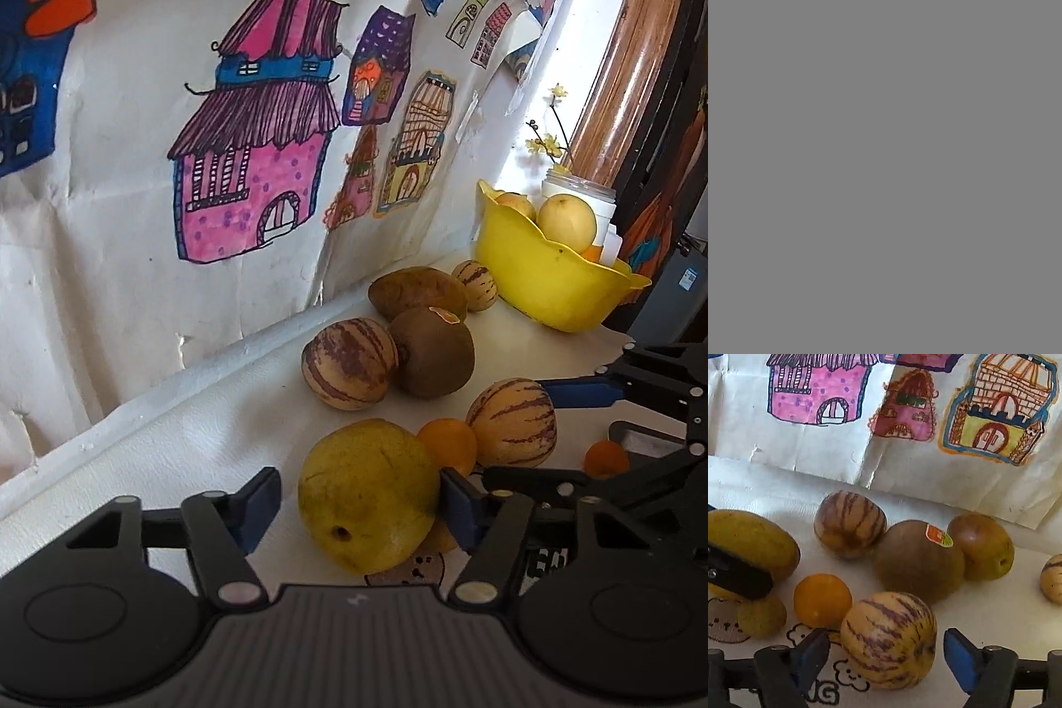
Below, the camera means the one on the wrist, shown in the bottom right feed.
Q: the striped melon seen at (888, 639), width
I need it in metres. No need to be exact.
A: 0.05 meters.
